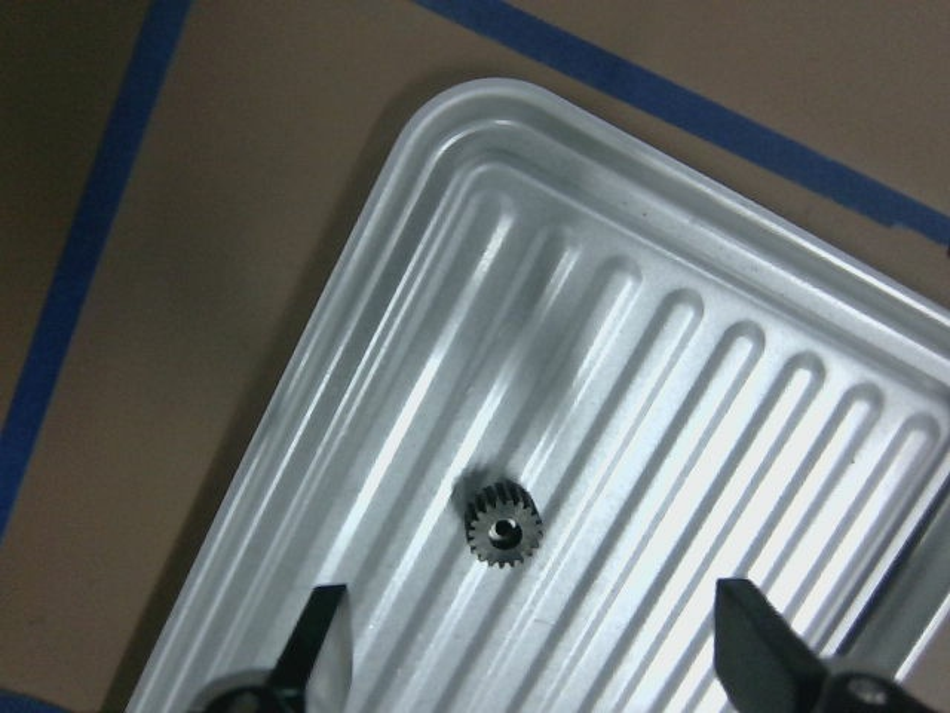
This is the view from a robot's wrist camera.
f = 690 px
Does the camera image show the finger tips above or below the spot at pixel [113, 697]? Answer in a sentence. The finger tips appear above the spot at pixel [113, 697] in the camera image.
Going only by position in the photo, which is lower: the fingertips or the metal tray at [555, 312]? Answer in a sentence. The fingertips are lower in the photo.
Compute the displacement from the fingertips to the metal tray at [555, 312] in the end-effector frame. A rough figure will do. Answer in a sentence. The arm brings its fingertips to the metal tray by translating the gripper 1 centimetre right, 7 centimetres up and 4 centimetres forward.
